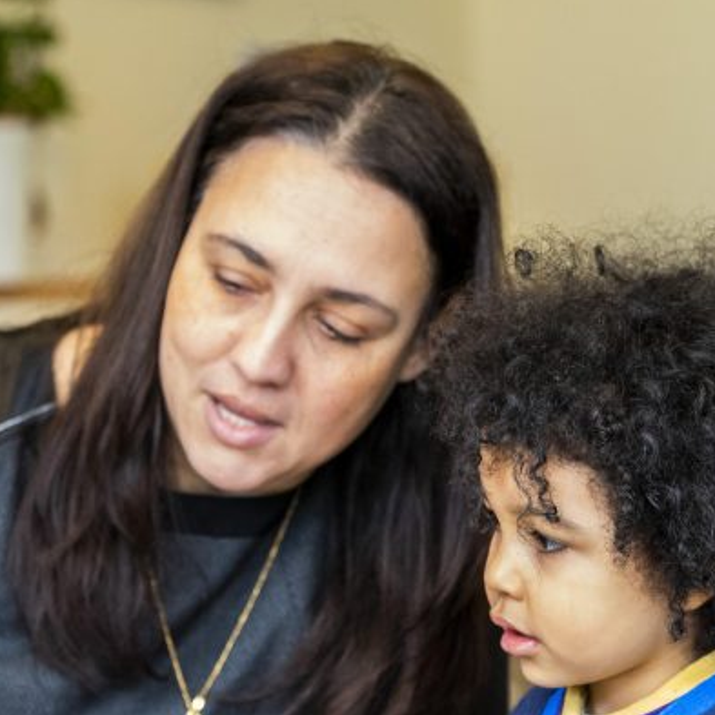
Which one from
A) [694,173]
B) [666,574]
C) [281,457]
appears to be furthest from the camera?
[694,173]

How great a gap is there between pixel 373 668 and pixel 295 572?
132mm

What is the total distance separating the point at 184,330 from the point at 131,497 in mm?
171

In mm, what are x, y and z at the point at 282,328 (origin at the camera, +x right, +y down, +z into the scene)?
(-63, -25, 2041)

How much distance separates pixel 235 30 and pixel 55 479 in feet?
9.21

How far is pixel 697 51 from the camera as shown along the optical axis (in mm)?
5335

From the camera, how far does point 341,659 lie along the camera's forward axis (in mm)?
2148

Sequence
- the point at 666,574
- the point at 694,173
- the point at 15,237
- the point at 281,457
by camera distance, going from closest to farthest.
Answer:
the point at 666,574
the point at 281,457
the point at 15,237
the point at 694,173

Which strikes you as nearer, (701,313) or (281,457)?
(701,313)

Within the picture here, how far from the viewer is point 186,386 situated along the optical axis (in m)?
2.09

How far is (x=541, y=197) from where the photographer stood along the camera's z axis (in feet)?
17.9

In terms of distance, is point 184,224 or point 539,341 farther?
point 184,224

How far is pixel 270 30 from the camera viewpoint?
193 inches

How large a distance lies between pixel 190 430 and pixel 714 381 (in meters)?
0.56

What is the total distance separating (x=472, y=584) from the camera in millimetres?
2174

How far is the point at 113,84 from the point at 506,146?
4.24ft

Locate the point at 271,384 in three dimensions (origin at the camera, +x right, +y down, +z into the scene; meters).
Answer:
(-0.07, 0.02, 2.04)

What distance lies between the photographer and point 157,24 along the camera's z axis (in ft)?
15.2

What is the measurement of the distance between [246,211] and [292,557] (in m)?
0.34

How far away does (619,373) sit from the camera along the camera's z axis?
1717mm

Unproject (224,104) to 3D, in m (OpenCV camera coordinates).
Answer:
(-0.12, -0.23, 2.22)

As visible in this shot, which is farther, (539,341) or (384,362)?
(384,362)

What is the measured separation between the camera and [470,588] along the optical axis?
2.17m
